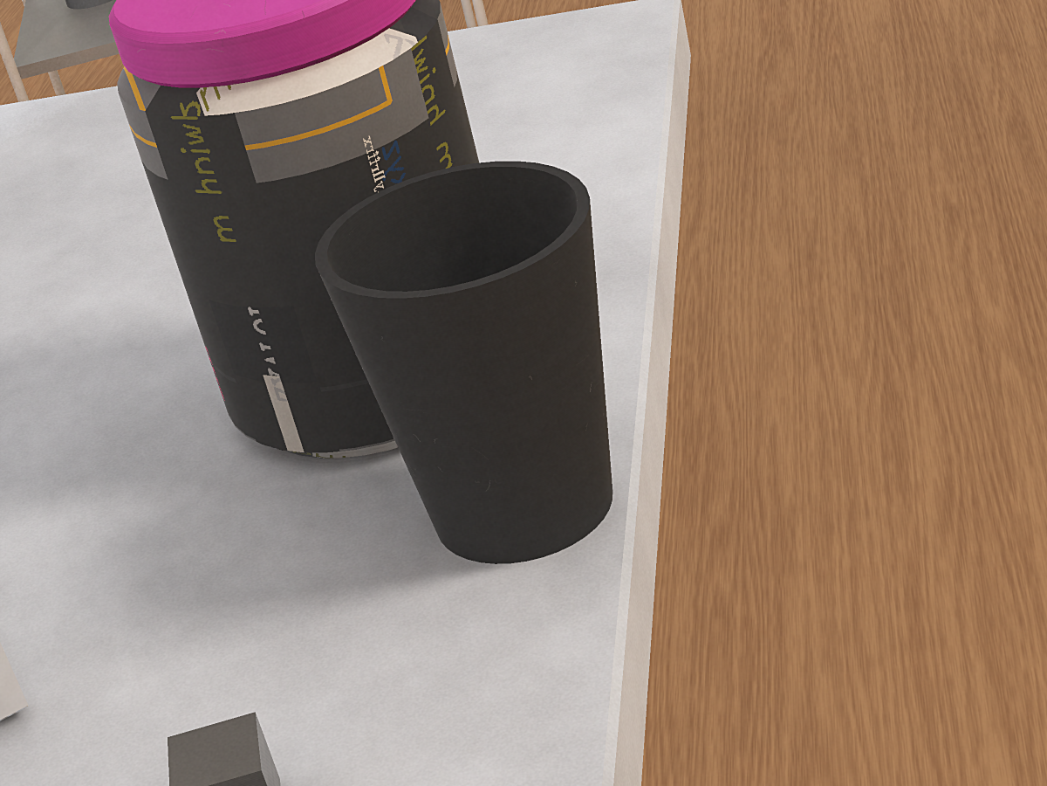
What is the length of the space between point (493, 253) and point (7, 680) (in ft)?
0.519

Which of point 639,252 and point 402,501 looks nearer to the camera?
point 402,501

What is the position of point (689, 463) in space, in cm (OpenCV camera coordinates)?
(15.8, 6.7, 185.1)

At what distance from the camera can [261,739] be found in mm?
421

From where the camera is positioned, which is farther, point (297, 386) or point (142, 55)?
point (297, 386)

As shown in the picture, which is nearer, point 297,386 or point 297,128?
point 297,128

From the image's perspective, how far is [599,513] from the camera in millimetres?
489

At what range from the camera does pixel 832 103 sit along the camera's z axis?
2462 millimetres

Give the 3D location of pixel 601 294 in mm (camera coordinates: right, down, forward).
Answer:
(24, -30, 591)

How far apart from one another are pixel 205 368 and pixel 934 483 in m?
1.233

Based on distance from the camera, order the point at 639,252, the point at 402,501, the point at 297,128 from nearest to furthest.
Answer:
the point at 297,128 → the point at 402,501 → the point at 639,252

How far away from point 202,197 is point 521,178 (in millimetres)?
84

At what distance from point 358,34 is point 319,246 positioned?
0.058m

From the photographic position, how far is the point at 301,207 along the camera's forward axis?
1.626 ft

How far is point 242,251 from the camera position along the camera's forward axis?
19.89 inches

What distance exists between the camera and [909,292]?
2.033m

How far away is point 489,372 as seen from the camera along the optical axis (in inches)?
17.62

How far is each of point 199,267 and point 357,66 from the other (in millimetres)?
73

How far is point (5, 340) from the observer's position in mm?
651

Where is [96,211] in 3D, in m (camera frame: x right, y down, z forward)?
(-0.159, -0.067, 0.727)

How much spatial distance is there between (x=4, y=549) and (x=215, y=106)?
14.4 centimetres

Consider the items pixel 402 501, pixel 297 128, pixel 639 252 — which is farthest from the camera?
pixel 639 252

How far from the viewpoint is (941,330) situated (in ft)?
6.418
